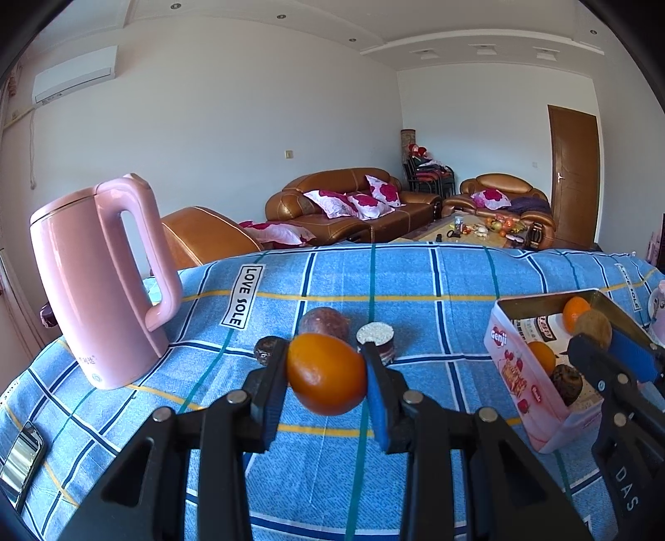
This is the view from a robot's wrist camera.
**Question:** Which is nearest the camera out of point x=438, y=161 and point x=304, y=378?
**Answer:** Point x=304, y=378.

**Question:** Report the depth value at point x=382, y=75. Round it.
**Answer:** 3.10 m.

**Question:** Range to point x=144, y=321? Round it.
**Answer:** 0.23 m.

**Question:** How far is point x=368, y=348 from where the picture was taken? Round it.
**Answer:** 0.11 m.

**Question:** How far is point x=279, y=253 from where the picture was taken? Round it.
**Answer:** 0.36 m.

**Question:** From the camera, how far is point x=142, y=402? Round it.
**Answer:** 0.19 m.

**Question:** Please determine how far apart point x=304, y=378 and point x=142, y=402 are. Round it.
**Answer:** 0.21 m.

